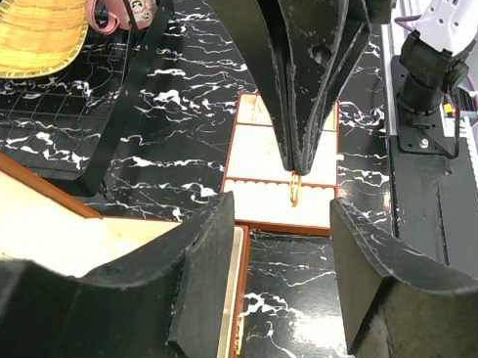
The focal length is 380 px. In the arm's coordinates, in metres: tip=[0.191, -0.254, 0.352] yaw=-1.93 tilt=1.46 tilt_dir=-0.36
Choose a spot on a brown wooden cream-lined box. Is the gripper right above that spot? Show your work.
Brown wooden cream-lined box: at (67, 238)
Where the gripper would land: (281, 340)
Gap right in the picture ≈ -0.235 m
Gap up in the picture ≈ 0.088 m
Picture right, in the arm's axes = (cos(yaw), sin(yaw)) = (cos(-1.93), sin(-1.93)) = (-0.352, -0.936)
Picture up, in the arm's axes = (-sin(yaw), cos(yaw)) = (0.936, -0.352)
Move = gap right × picture right + gap up × picture up = -0.235 × (-0.352, -0.936) + 0.088 × (0.936, -0.352) = (0.165, 0.189) m
Goal = tip + move = (0.191, -0.254) + (0.165, 0.189) = (0.356, -0.065) m
Length of the move = √(0.165² + 0.189²) = 0.251 m
Lined up (within 0.02 m)? 0.251 ≥ 0.02, so no
